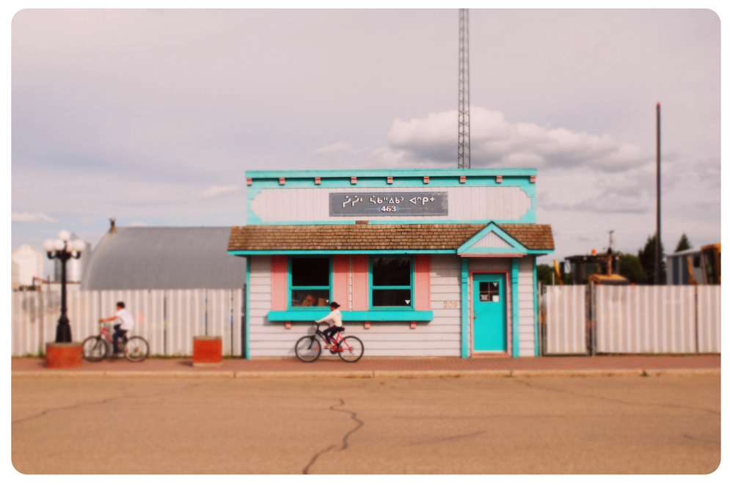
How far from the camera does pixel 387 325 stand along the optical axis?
15000 millimetres

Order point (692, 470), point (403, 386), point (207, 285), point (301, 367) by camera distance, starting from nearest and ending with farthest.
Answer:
point (692, 470)
point (403, 386)
point (301, 367)
point (207, 285)

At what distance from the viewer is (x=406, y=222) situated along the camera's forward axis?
1523 centimetres

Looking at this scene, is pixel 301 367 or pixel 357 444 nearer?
pixel 357 444

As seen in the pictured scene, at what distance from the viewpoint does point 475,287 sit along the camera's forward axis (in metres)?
15.2

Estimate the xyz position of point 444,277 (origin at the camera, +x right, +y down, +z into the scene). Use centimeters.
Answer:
(213, 91, 1510)

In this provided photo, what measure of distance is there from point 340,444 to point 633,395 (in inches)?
239

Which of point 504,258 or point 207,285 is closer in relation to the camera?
point 504,258

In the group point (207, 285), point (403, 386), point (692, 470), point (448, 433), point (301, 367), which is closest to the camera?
point (692, 470)

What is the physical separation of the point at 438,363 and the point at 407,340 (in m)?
1.31

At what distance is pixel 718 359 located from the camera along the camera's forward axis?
1440 cm

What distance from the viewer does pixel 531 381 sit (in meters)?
11.8

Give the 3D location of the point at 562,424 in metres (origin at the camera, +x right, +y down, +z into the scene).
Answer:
(2.67, 2.45, 7.67)

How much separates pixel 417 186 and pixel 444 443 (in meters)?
9.42

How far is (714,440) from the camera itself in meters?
6.86

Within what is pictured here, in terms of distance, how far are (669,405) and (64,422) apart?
9.17 m

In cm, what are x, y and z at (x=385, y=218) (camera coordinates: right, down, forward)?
(55, -68, 1527)

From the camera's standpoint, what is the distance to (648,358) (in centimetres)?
1470

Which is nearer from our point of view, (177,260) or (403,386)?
(403,386)

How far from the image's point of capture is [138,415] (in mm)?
8398

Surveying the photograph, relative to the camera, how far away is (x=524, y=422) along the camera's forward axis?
782cm

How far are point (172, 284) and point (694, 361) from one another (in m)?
23.4

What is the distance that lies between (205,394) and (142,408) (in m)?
1.51
